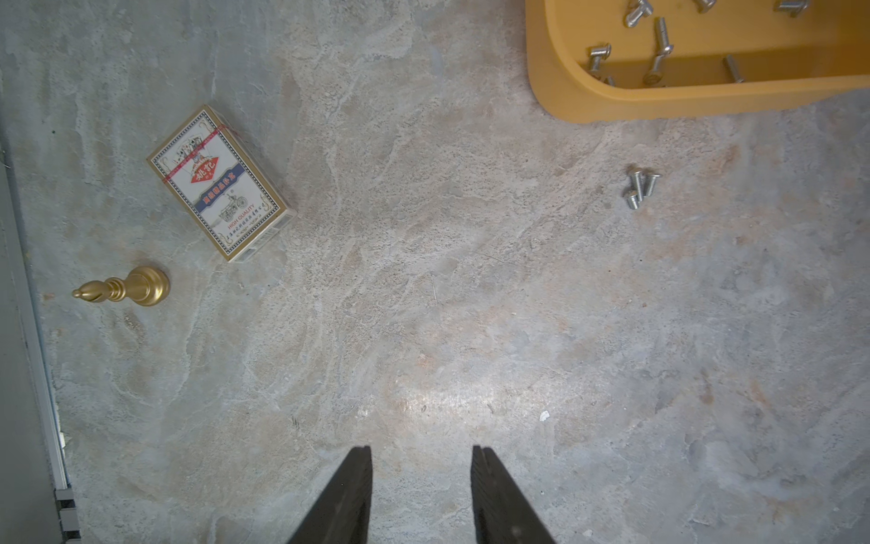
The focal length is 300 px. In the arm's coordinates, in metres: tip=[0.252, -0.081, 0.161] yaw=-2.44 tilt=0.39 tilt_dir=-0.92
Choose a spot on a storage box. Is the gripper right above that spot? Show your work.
Storage box: pixel (200, 161)
Where the gripper would land: (422, 332)
Offset right in the picture: about -0.153 m
Offset up in the picture: about 0.119 m
Picture right, in the arm's axes = (cos(yaw), sin(yaw)) = (cos(-2.44), sin(-2.44)) = (-0.764, -0.645)
Picture up, in the arm's axes = (-sin(yaw), cos(yaw)) = (0.645, -0.764)
Move = offset right * picture right + offset up * picture up = -0.153 * (-0.764, -0.645) + 0.119 * (0.645, -0.764) = (0.194, 0.008) m
Target = tip + move = (0.252, -0.081) + (0.194, 0.008) = (0.446, -0.073) m
Length of the move = sqrt(0.194^2 + 0.008^2) = 0.194 m
Lined up (within 0.02 m)? 0.194 >= 0.02, so no
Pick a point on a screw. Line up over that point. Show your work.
Screw: pixel (729, 57)
Where the gripper would land: (422, 332)
Offset right in the picture: about 0.220 m
Offset up in the picture: about 0.190 m
Picture right, in the arm's axes = (cos(yaw), sin(yaw)) = (cos(-2.44), sin(-2.44)) = (-0.764, -0.645)
Picture up, in the arm's axes = (-sin(yaw), cos(yaw)) = (0.645, -0.764)
Move = offset right * picture right + offset up * picture up = 0.220 * (-0.764, -0.645) + 0.190 * (0.645, -0.764) = (-0.046, -0.287) m
Target = tip + move = (0.252, -0.081) + (-0.046, -0.287) = (0.206, -0.368) m
Length of the move = sqrt((-0.046)^2 + (-0.287)^2) = 0.291 m
Lined up before moving (within 0.02 m)? 0.291 >= 0.02, so no
